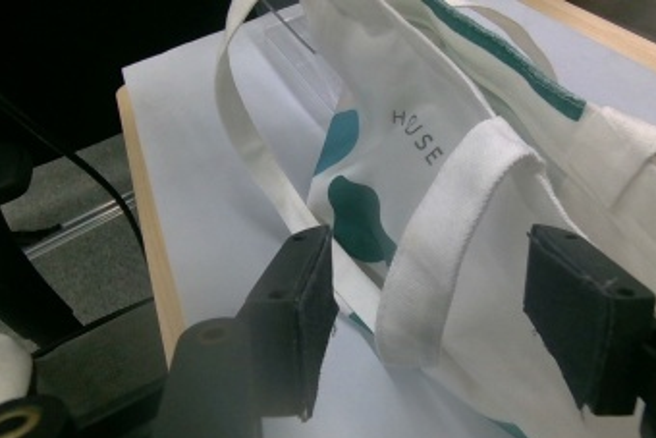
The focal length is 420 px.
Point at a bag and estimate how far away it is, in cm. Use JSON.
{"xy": [471, 153], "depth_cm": 11.9}
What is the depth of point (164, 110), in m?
0.503
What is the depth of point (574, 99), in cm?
13.5
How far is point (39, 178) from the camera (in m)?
1.533
